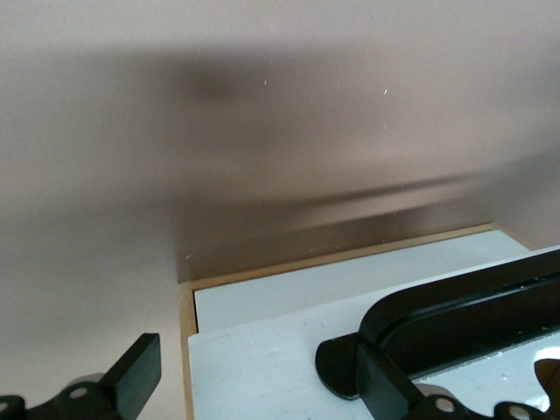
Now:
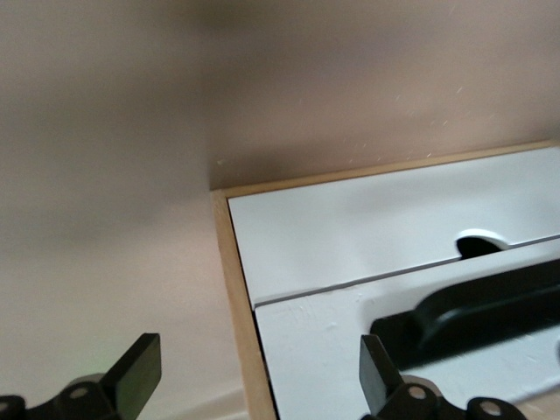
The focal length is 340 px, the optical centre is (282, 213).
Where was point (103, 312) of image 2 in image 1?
hidden
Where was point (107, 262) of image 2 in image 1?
[73, 356]
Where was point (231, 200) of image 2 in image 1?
[197, 292]
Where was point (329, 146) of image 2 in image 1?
[289, 238]
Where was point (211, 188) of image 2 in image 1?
[179, 281]
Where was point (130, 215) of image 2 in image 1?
[99, 310]
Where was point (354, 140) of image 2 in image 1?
[312, 232]
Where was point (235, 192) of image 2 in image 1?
[202, 284]
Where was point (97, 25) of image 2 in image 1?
[75, 153]
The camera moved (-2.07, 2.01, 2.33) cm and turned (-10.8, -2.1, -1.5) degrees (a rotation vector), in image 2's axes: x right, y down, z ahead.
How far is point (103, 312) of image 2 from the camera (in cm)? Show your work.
In image 1: hidden, so can't triangulate
Depth by eye ≈ 34.0 cm
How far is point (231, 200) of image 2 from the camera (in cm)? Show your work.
In image 1: (197, 292)
Lens distortion: small
Without the rotation = (197, 292) rotated by (10.8, 2.1, 1.5) degrees = (211, 224)
Parallax in y = 224 - 200 = 24 px
Pixels from centre = 224 - 213 = 11 px
Depth = (focal length · move down - pixels from centre · move ahead) / parallax = (340 · 2.01 - 11 · 2.33) / 24 = (683.4 - 25.63) / 24 = 657.77 / 24 = 27.4 cm
